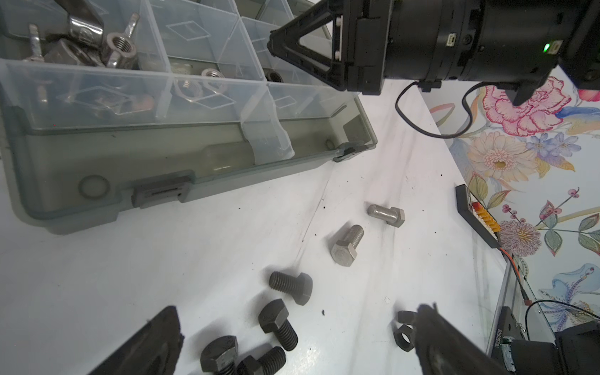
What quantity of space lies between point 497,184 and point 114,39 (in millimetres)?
770

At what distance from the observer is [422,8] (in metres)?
0.163

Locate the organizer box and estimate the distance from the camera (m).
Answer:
(108, 161), 0.161 m

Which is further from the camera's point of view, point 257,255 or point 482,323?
point 482,323

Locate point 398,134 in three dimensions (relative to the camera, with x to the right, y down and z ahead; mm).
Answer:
(184, -94, 449)

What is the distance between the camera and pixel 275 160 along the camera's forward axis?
8.04 inches

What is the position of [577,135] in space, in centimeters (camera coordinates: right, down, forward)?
(56.5, -9.8, 48.8)

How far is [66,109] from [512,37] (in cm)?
27.7

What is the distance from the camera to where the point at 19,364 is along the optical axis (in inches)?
4.56

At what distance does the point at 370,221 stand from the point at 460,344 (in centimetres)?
24.8

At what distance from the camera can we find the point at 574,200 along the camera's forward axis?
0.518m

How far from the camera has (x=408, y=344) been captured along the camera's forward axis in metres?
0.261

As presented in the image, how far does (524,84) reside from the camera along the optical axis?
0.566 ft

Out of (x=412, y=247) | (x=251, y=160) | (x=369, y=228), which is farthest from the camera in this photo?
(x=412, y=247)

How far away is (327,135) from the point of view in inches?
12.48

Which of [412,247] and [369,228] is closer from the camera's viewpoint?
[369,228]

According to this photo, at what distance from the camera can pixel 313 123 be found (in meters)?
0.307

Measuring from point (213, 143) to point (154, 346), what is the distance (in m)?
0.162
